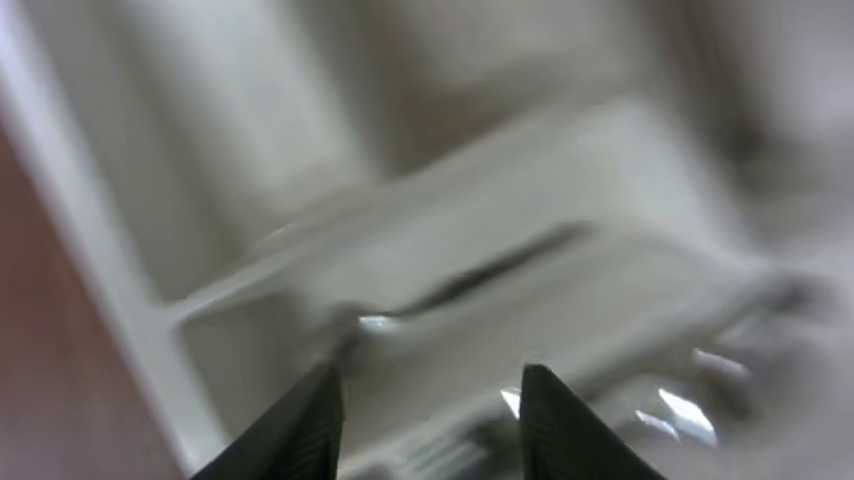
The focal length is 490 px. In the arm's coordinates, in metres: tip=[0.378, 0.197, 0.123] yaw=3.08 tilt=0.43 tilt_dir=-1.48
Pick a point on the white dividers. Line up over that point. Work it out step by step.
White dividers: pixel (400, 262)
Where the gripper would land: (447, 281)
Error right in the picture ≈ -0.023 m
Error up in the picture ≈ 0.009 m
Picture right, in the arm's axes = (cos(yaw), sin(yaw)) = (cos(3.08), sin(3.08)) = (-0.998, 0.062)
Picture up, in the arm's axes = (-sin(yaw), cos(yaw)) = (-0.062, -0.998)
Move = error right · picture right + error up · picture up = -0.023 · (-0.998, 0.062) + 0.009 · (-0.062, -0.998) = (0.022, -0.010) m
Goal = tip + move = (0.378, 0.197) + (0.022, -0.010) = (0.400, 0.187) m
Distance to move = √(0.022² + (-0.010)²) = 0.024 m
Lined up before moving (within 0.02 m)? 0.024 ≥ 0.02, so no
